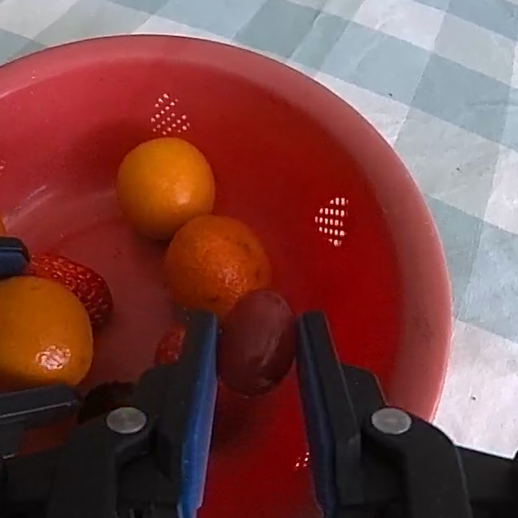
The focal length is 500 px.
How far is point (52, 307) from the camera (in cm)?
12.9
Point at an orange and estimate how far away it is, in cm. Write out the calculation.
Position in the image: (164, 176)
Endpoints: (122, 211), (205, 158)
Size in the image = sqrt((205 - 122)^2 + (211 - 158)^2) = 98 px
True size ≈ 3.6 cm
Distance from the camera = focal length * true size / size in the image = 500 * 3.6 / 98 = 18.4 cm
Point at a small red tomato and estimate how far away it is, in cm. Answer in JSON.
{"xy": [254, 349], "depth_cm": 11.4}
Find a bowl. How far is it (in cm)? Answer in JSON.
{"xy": [37, 136], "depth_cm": 18.8}
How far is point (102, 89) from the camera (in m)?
0.190
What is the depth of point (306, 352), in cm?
10.4
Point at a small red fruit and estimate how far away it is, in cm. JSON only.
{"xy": [82, 280], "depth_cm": 16.4}
